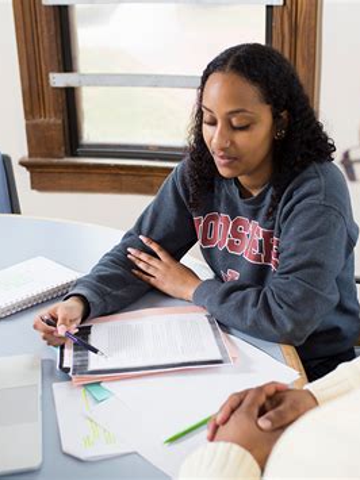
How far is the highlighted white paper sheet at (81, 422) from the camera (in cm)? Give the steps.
Edges: (53, 383), (113, 457)
Actual size across the view ≈ 14.6 cm
Size in the image = √((113 - 53)² + (457 - 383)²) = 95 px
Focal length ≈ 640 px
Depth = focal length · actual size / size in the image = 640 · 14.6 / 95 = 98.4 cm
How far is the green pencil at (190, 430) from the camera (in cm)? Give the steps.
Edges: (164, 443), (212, 417)
Actual size across the view ≈ 8.3 cm
Size in the image = √((212 - 164)² + (443 - 417)²) = 55 px
Depth = focal length · actual size / size in the image = 640 · 8.3 / 55 = 96.6 cm
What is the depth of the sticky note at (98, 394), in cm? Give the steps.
Edges: (89, 384), (106, 400)
Actual size across the view ≈ 3.9 cm
Size in the image = √((106 - 89)² + (400 - 384)²) = 23 px
Depth = focal length · actual size / size in the image = 640 · 3.9 / 23 = 108.5 cm
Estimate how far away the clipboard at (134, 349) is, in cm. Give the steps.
Edges: (60, 357), (222, 335)
Actual size across the view ≈ 28.9 cm
Size in the image = √((222 - 60)² + (357 - 335)²) = 163 px
Depth = focal length · actual size / size in the image = 640 · 28.9 / 163 = 113.5 cm
